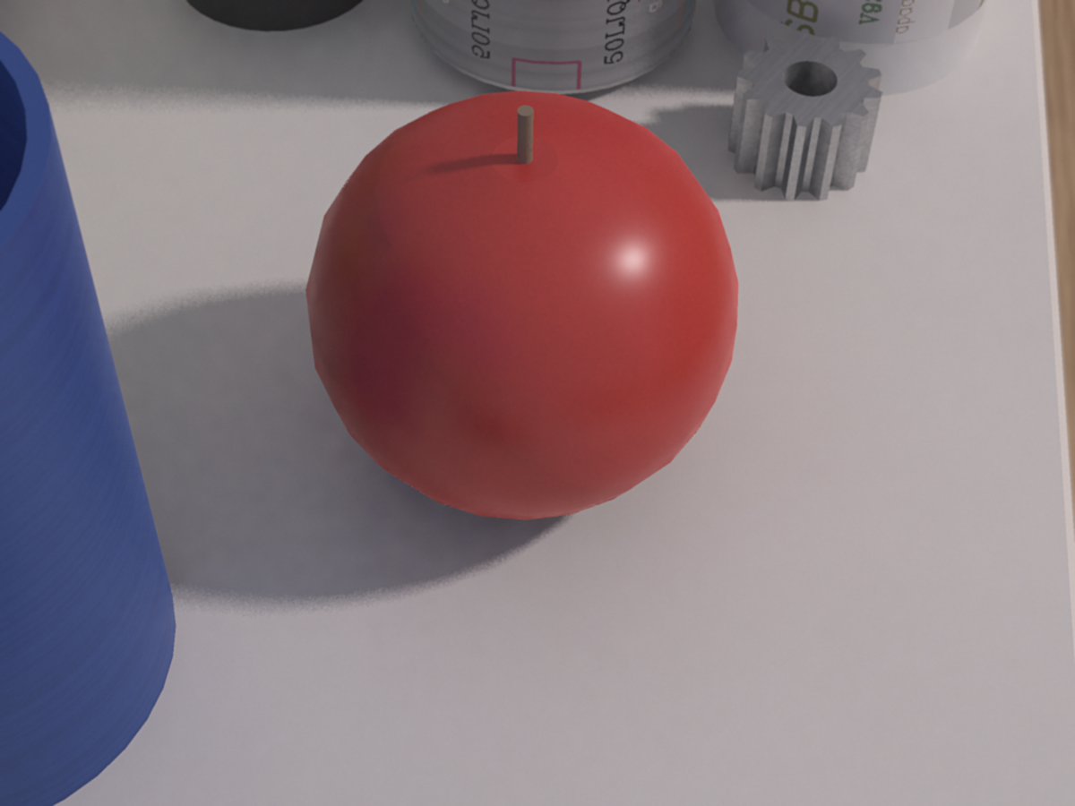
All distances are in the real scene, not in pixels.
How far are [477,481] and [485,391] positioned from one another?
19 mm

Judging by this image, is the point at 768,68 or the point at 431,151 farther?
the point at 768,68

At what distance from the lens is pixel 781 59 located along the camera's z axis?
38.2 centimetres

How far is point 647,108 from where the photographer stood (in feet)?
1.323

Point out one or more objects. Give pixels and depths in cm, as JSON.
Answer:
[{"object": "gear", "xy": [804, 115], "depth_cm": 37.1}]

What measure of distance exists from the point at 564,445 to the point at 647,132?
5.9 cm

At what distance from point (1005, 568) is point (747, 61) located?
123mm

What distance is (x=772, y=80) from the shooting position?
378mm

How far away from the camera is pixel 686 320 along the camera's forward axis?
0.958 ft

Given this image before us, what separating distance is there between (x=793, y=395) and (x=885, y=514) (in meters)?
0.032

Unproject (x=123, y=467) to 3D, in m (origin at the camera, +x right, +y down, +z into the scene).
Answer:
(-0.062, 0.010, 0.270)

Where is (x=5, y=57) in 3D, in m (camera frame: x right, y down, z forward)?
(-0.070, -0.045, 0.238)

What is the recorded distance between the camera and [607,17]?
386 mm

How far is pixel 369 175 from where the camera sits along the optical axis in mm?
301

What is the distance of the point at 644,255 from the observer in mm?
287

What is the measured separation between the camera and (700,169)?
0.391 m

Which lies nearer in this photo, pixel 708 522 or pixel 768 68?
pixel 708 522

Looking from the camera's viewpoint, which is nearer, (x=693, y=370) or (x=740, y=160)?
(x=693, y=370)
